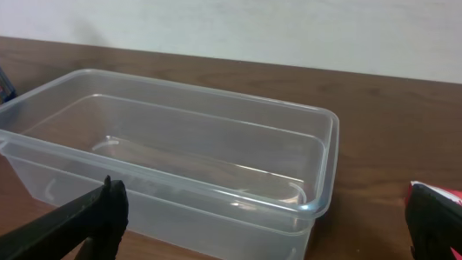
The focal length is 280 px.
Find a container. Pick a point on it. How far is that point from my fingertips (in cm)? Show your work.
Where the fingertips would meet: pixel (265, 205), depth ≈ 9.5 cm
Container: pixel (221, 156), depth ≈ 34.7 cm
Forward = object depth − fingertip depth = 34.7 − 9.5 = 25.2 cm
Right of the fingertips ≈ -5.5 cm
Down from the fingertips ≈ 3.1 cm
Total distance = √(forward² + right² + down²) = √(25.2² + (-5.5)² + 3.1²) = 26.0 cm
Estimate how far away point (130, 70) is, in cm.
57.9
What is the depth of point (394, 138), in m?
0.410
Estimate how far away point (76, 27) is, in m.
0.672
